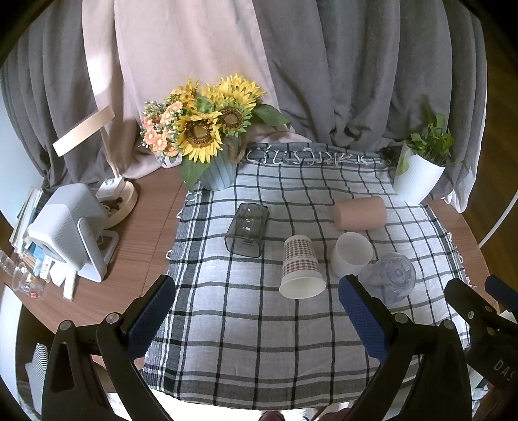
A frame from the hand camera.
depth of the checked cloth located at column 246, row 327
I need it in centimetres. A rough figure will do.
29 cm
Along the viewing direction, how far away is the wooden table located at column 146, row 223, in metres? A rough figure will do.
0.46 m
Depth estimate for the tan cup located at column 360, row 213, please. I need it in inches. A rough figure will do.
15 in
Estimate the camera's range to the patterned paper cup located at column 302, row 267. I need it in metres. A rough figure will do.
0.29 m
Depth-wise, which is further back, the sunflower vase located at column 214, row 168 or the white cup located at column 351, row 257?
the sunflower vase
